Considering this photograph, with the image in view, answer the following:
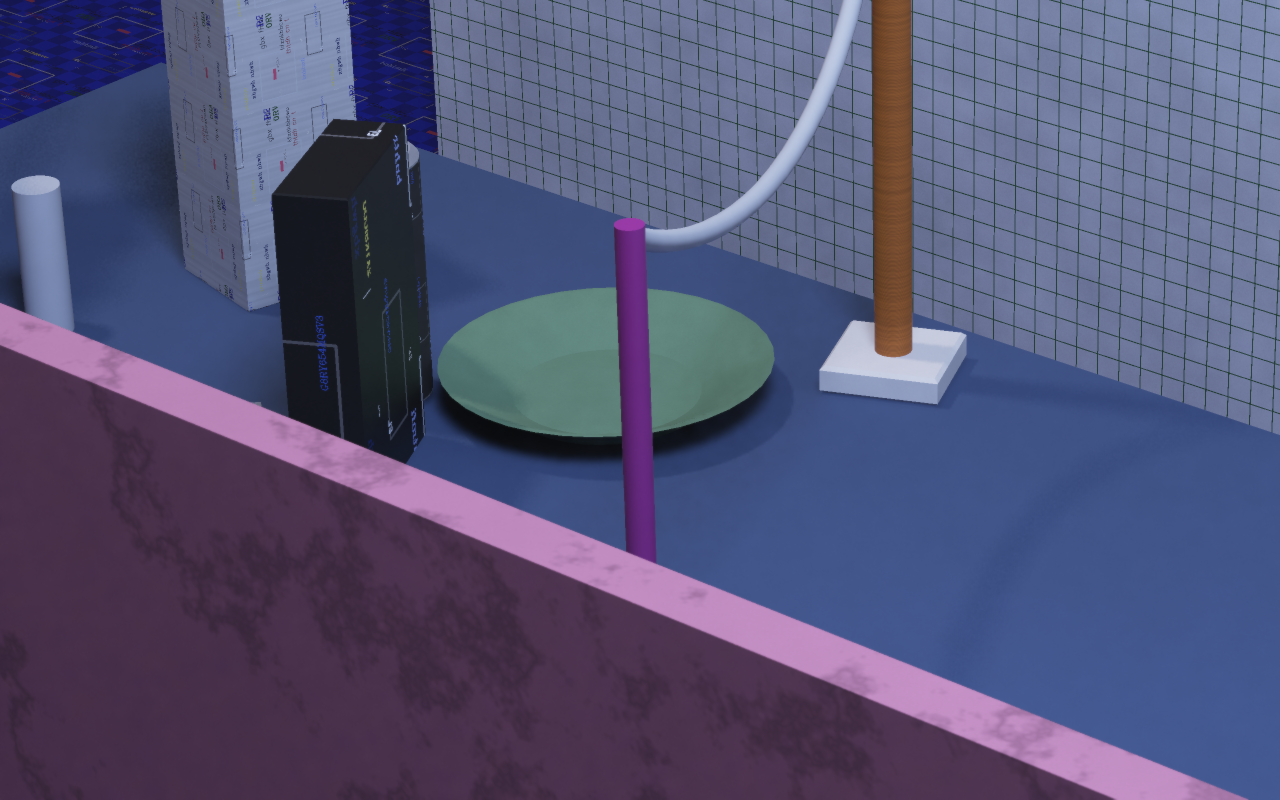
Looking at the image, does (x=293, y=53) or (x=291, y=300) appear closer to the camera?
(x=291, y=300)

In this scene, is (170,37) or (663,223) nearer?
(170,37)

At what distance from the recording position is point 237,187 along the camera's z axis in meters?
2.120

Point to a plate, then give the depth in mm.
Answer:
(575,363), 2077 mm

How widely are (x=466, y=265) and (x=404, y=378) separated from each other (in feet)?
0.743

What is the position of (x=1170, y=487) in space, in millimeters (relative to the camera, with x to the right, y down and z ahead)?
(250, 41, 1948)

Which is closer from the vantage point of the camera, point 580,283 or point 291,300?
point 291,300

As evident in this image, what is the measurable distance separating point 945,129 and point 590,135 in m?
0.290

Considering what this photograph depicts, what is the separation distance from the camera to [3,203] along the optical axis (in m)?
2.287

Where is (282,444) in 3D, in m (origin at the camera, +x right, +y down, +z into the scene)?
(-0.104, 0.013, 1.203)

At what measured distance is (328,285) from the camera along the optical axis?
1.892m

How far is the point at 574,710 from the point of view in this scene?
114.7 cm

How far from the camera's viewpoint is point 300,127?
2.128 meters

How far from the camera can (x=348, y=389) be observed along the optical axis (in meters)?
1.914

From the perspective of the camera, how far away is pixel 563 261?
7.204ft

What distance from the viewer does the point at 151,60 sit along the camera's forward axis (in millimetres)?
4893

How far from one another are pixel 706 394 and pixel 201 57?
1.044ft

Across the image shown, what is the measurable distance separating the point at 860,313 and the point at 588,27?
49.4cm

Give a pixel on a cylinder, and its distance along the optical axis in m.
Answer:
[43, 250], 2.108 m
